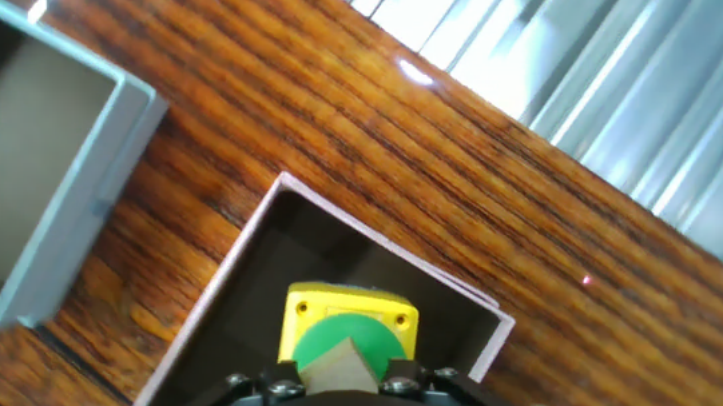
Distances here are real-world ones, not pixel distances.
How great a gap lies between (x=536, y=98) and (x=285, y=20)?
184 mm

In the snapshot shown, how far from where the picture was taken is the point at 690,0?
428 mm

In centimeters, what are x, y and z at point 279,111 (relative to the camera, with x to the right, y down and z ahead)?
(-5.7, -6.4, 41.9)

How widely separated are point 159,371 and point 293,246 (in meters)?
0.121

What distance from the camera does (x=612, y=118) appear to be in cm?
42.5

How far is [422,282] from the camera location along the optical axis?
16.13 inches

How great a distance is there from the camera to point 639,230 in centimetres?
42.1

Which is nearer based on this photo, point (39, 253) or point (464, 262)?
point (39, 253)

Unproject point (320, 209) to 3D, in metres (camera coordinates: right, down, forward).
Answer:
(-0.028, 0.004, 0.410)

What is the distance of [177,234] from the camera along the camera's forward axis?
0.415m

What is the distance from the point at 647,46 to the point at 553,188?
0.120 meters

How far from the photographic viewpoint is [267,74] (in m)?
0.420

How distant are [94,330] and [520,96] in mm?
336

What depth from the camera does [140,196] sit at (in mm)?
416

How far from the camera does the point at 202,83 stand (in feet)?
1.374

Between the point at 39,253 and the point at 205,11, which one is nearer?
the point at 39,253

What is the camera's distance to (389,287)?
409 millimetres

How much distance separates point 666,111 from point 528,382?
0.211 meters

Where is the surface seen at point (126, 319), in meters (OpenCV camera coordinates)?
(-0.161, 0.080, 0.413)

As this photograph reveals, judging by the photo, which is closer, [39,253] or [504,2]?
[39,253]

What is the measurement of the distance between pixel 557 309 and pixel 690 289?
3.61 inches
